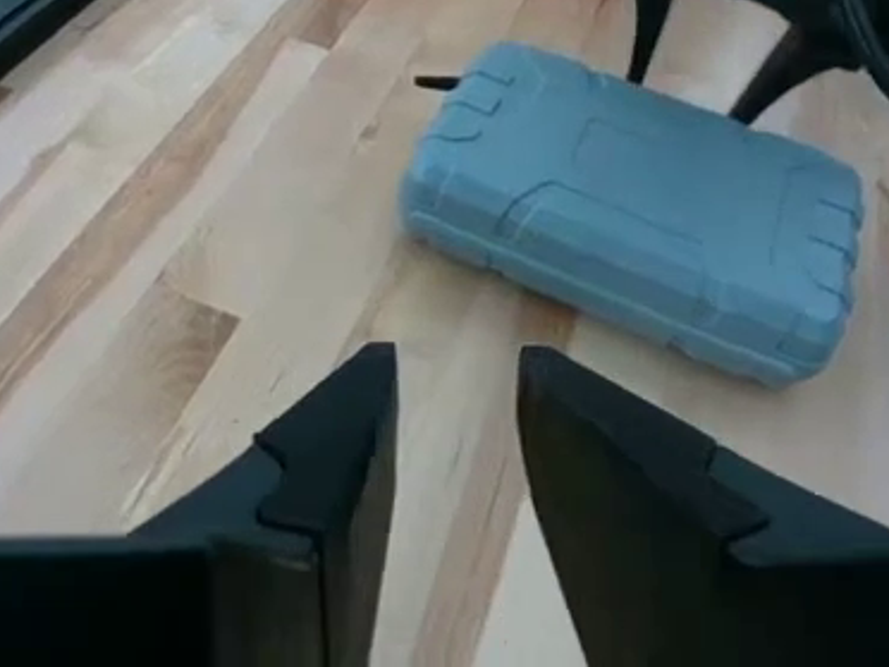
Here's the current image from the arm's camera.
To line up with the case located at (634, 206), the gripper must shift right.
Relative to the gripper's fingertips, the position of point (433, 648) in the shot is lower.
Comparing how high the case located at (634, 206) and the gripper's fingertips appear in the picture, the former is higher.
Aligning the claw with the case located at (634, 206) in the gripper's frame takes 88 millimetres right and 41 millimetres down.
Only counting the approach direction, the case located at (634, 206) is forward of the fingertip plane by 217 millimetres.
